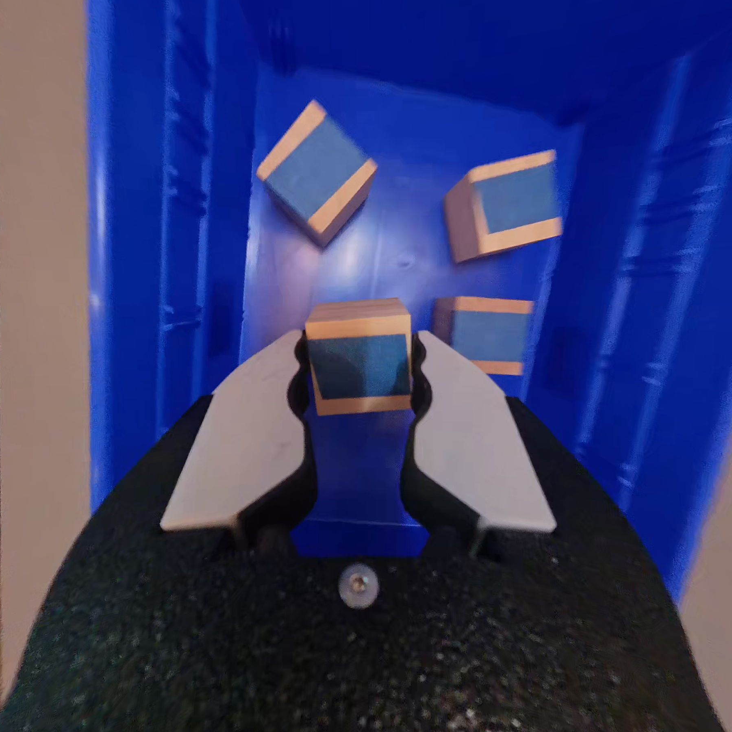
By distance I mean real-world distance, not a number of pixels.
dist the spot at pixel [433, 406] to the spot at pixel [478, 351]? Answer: Best guess: 9.3 cm.
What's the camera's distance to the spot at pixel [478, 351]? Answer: Estimated at 16.9 cm.
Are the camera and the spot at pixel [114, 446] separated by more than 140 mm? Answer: No.
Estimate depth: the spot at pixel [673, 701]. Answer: It's roughly 4.3 cm from the lens.
